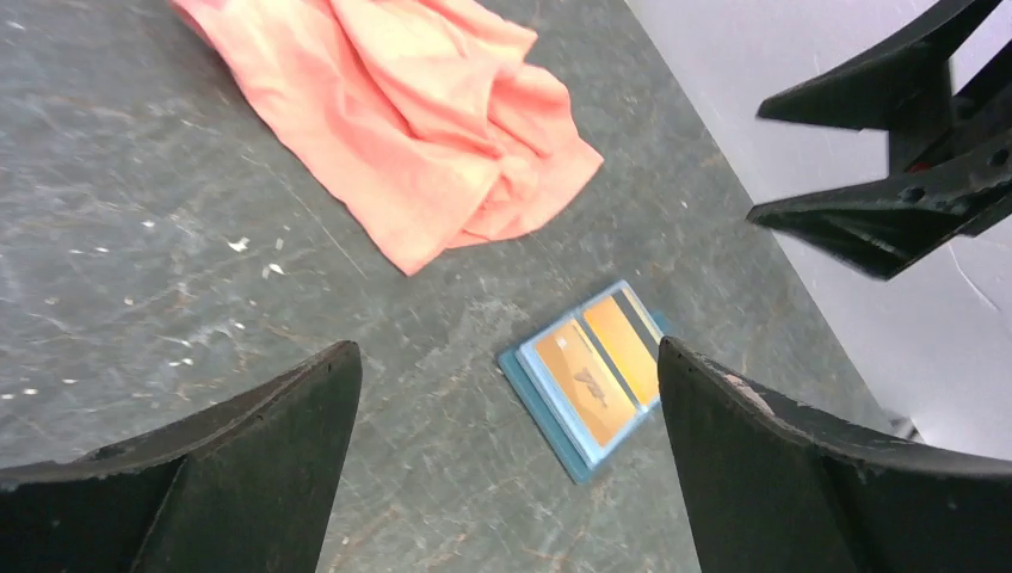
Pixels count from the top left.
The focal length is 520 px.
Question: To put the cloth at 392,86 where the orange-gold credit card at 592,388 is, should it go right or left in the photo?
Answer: right

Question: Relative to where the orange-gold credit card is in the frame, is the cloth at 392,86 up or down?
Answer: up

